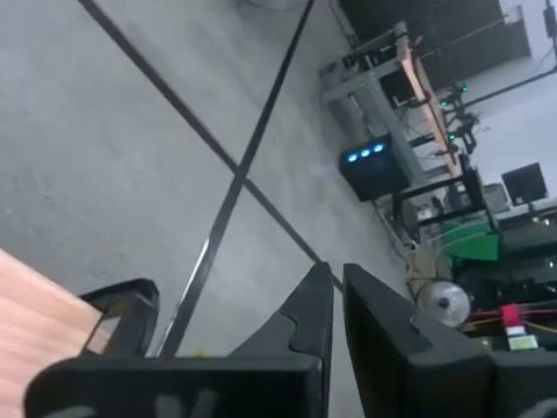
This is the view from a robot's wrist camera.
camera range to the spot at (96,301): 191 mm
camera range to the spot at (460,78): 3802 mm
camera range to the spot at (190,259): 1590 mm
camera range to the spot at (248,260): 1883 mm
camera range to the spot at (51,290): 173 mm
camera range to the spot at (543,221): 4328 mm
